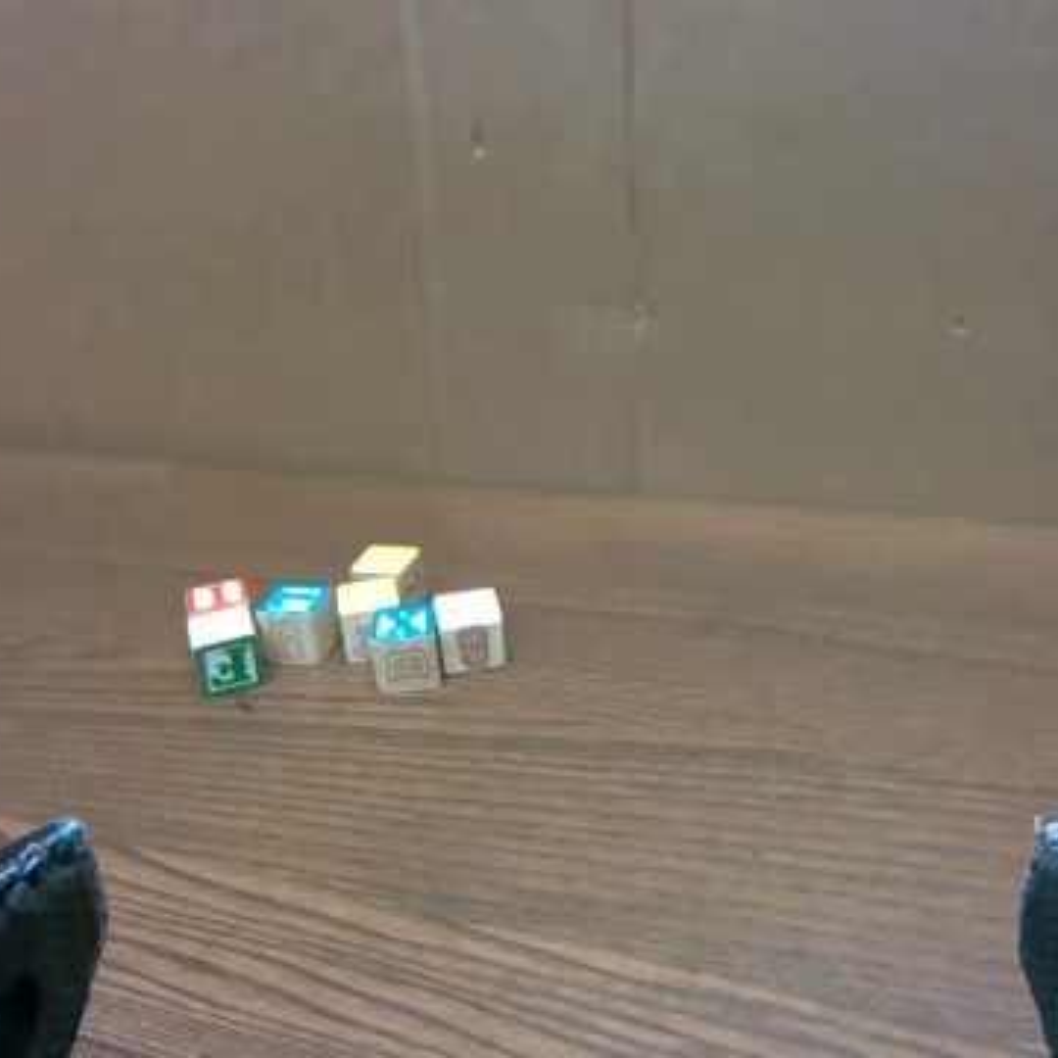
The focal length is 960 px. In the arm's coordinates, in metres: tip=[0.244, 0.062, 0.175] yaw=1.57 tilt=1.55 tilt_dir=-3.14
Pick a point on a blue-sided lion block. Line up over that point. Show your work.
Blue-sided lion block: at (404, 633)
Where the gripper would land: below the image
Gap right in the image ≈ -0.083 m
Gap up in the image ≈ 0.312 m
Image right, in the arm's axes = (cos(yaw), sin(yaw)) = (cos(1.57), sin(1.57)) = (0.001, 1.000)
Image up, in the arm's axes = (-sin(yaw), cos(yaw)) = (-1.000, 0.001)
Move = gap right · image right + gap up · image up = -0.083 · (0.001, 1.000) + 0.312 · (-1.000, 0.001) = (-0.312, -0.083) m
Goal = tip + move = (0.244, 0.062) + (-0.312, -0.083) = (-0.068, -0.021) m
Distance to move = √((-0.312)² + (-0.083)²) = 0.323 m
Lined up before moving (within 0.02 m)? 0.323 ≥ 0.02, so no
